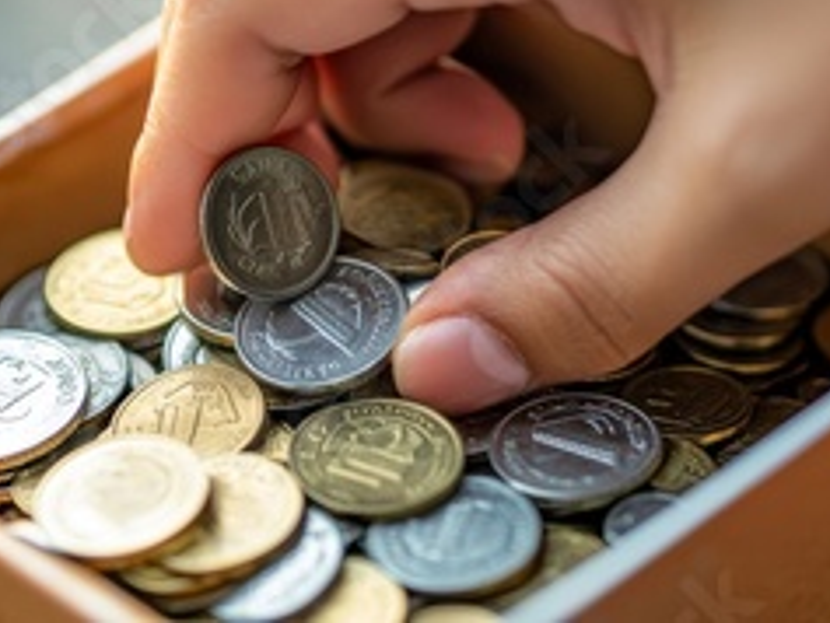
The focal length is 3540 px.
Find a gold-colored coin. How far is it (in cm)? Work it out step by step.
Pixel: (376, 456)
Opposite edges: (292, 456), (464, 460)
Span in pixels = sqrt((464 - 292)**2 + (460 - 456)**2) = 172 px
Actual span ~ 2.1 cm
Distance = focal length * actual span / span in pixels = 3540 * 2.1 / 172 = 43.2 cm
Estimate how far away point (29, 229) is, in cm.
48.4
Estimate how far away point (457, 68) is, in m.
0.499
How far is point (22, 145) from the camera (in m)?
0.474
